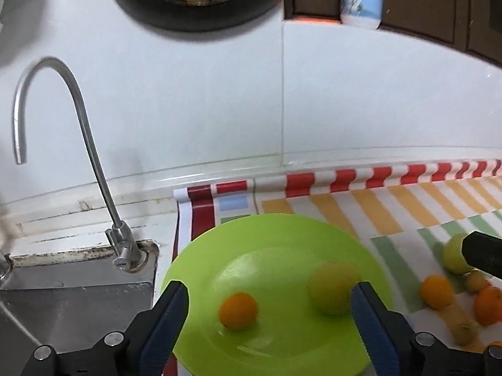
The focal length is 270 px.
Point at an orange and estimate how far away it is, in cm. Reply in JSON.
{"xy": [237, 310], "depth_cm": 21.6}
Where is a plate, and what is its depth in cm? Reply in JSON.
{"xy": [272, 374], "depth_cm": 18.7}
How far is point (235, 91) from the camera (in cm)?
31.6
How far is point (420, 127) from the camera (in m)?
0.399
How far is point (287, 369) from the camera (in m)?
0.192
